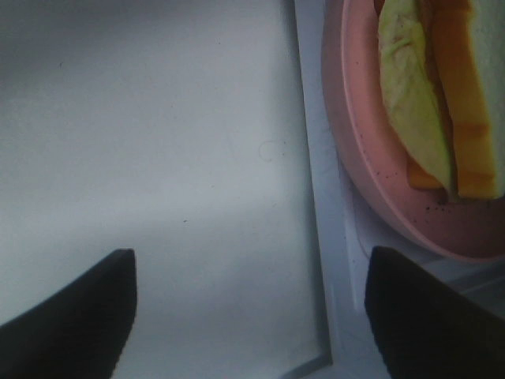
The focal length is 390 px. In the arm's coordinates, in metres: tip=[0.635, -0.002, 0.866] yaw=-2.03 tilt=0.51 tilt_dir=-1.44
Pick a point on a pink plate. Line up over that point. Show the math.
Pink plate: pixel (467, 232)
Going straight down, the gripper lands at: (161, 212)
Gap right in the picture ≈ 0.158 m
Gap up in the picture ≈ -0.010 m
Picture right, in the arm's axes = (cos(yaw), sin(yaw)) = (cos(-2.03), sin(-2.03)) = (-0.443, -0.896)
Picture up, in the arm's axes = (-sin(yaw), cos(yaw)) = (0.896, -0.443)
Move = gap right × picture right + gap up × picture up = 0.158 × (-0.443, -0.896) + (-0.010) × (0.896, -0.443) = (-0.079, -0.137) m
Goal = tip + move = (0.635, -0.002) + (-0.079, -0.137) = (0.556, -0.139) m
Length of the move = √((-0.079)² + (-0.137)²) = 0.158 m
Lined up already (within 0.02 m)? 0.158 ≥ 0.02, so no
